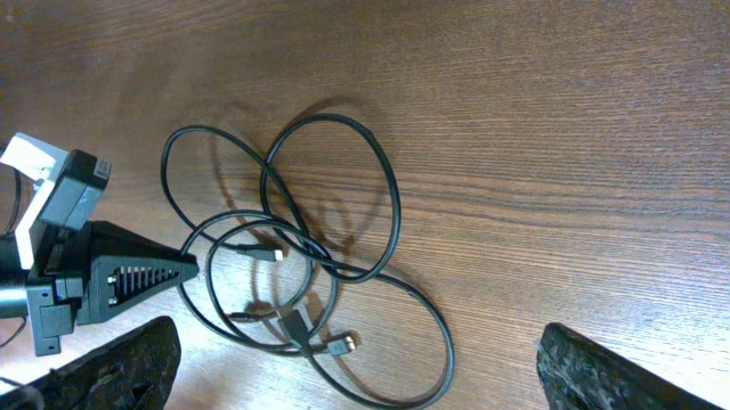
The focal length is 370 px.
Query: Suppose you drive the end effector forward by 10 centimeters. Would you still come up short of the small plug @ (265, 252)?
Result: Yes
Query: The small plug @ (265, 252) is on the left or the right of the end effector?
Result: I'd say left.
